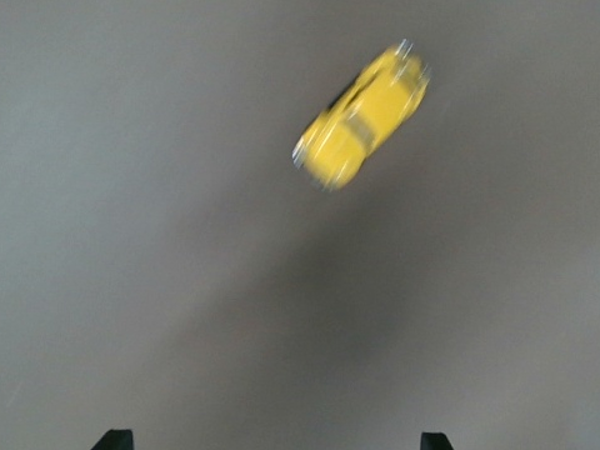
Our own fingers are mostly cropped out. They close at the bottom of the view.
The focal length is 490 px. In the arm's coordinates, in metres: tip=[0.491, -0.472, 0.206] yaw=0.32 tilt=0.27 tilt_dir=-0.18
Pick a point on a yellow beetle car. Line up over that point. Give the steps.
Yellow beetle car: pixel (383, 96)
Spot straight below the gripper: (228, 280)
Error right in the image: about 0.110 m
Error up in the image: about 0.132 m
Image right, in the arm's axes = (cos(yaw), sin(yaw)) = (cos(0.32), sin(0.32)) = (0.949, 0.315)
Image up, in the arm's axes = (-sin(yaw), cos(yaw)) = (-0.315, 0.949)
Move = error right * image right + error up * image up = 0.110 * (0.949, 0.315) + 0.132 * (-0.315, 0.949) = (0.063, 0.160) m
Goal = tip + move = (0.491, -0.472) + (0.063, 0.160) = (0.554, -0.312) m
Length of the move = sqrt(0.063^2 + 0.160^2) = 0.172 m
Lined up before moving (within 0.02 m)? 0.172 >= 0.02, so no
